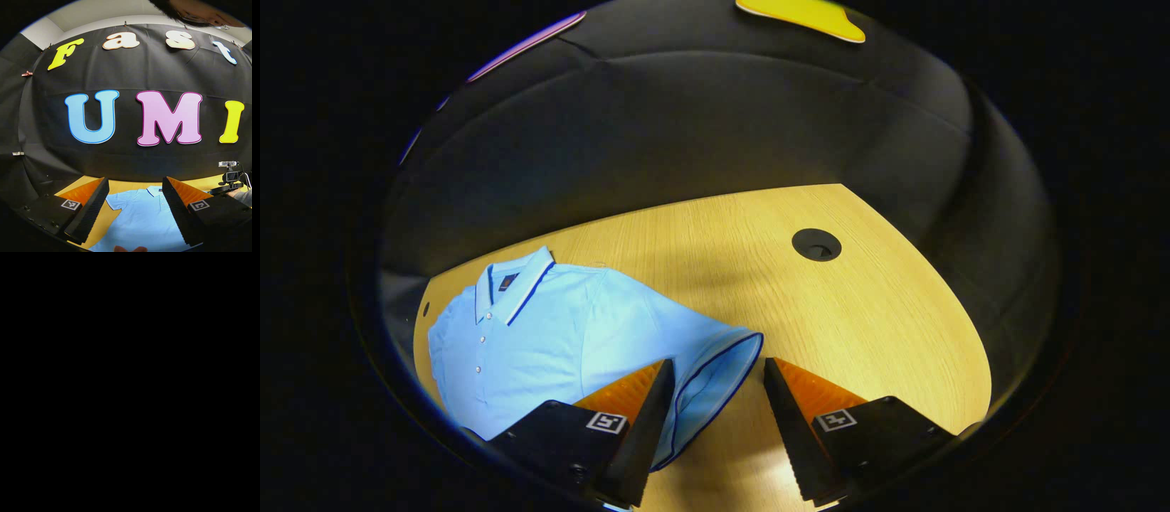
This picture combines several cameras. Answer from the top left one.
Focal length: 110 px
- From point column 183, row 97, how far is point column 139, row 137 in centimeters? Roughly is fine.
- 33 cm
- Point column 157, row 118 — depth in centimeters? Roughly is fine.
- 54 cm
- Say the depth of point column 183, row 151. Give it in centimeters. Roughly is fine.
- 56 cm
- Range to point column 139, row 137 in centimeters? Roughly is fine.
- 58 cm
- Range to point column 183, row 97 in centimeters? Roughly is fine.
- 50 cm
- Distance of point column 201, row 164 from the lens in centimeters? Roughly is fine.
- 54 cm
- What is the depth value of point column 172, row 100 in centimeters? Roughly is fine.
- 52 cm
